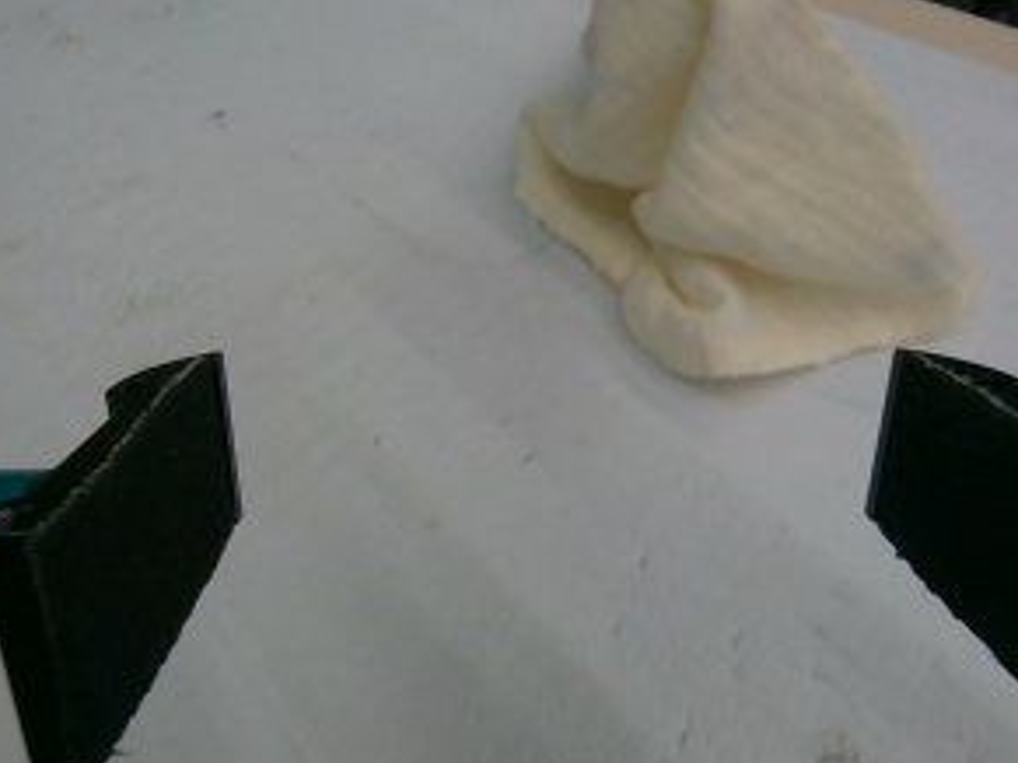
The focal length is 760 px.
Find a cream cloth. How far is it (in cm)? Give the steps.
Location: (722, 173)
Endpoints: (591, 258), (859, 74)
Span in the image = sqrt((859 - 591)^2 + (258 - 74)^2) = 325 px
True span: about 9.5 cm
Depth = focal length * true span / span in the image = 760 * 9.5 / 325 = 22.2 cm
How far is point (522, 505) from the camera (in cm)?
20.6
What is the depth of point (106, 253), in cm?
28.1
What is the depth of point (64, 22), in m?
0.404
